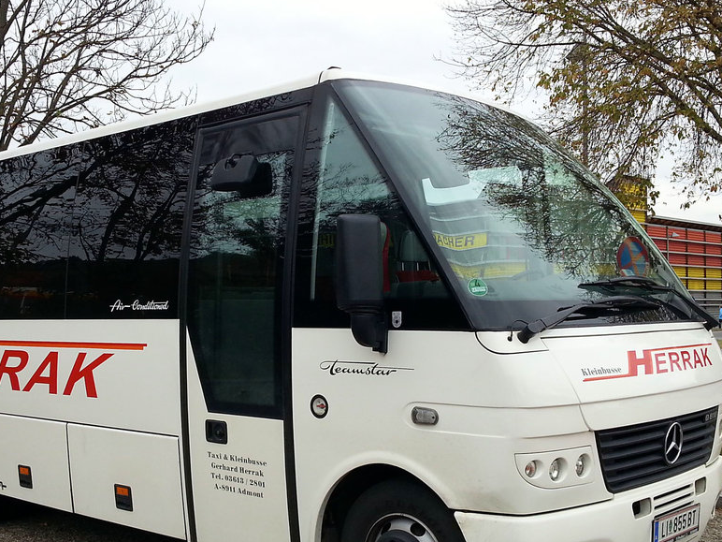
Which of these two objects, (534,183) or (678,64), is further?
(678,64)

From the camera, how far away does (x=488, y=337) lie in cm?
389

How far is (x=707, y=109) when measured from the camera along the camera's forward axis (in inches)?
527

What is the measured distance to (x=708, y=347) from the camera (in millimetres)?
4909

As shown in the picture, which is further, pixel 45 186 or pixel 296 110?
pixel 45 186

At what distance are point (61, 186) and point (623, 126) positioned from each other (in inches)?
362

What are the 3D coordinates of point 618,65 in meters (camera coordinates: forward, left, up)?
(13.02, -3.58, 2.85)

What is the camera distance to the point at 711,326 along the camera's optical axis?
5.11 m

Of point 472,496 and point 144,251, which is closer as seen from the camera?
point 472,496

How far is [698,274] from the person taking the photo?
26695mm

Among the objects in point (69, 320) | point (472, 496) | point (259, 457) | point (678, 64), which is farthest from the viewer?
point (678, 64)

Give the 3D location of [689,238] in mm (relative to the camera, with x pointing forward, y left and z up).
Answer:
(26053, -9220, 893)

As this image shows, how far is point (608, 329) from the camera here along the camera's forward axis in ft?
14.0

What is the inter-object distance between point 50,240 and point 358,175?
2.77 m

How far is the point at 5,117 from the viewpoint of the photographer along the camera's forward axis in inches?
566

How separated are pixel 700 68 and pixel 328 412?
9.52 metres

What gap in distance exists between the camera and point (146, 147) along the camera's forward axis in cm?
562

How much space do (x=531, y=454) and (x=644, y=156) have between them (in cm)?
1112

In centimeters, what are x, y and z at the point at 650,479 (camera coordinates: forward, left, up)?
(424, -135, -98)

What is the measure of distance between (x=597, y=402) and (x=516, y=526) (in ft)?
2.17

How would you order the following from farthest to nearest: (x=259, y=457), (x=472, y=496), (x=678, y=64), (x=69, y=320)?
(x=678, y=64)
(x=69, y=320)
(x=259, y=457)
(x=472, y=496)

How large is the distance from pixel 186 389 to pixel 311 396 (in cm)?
94

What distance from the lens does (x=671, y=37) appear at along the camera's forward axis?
12.6 m
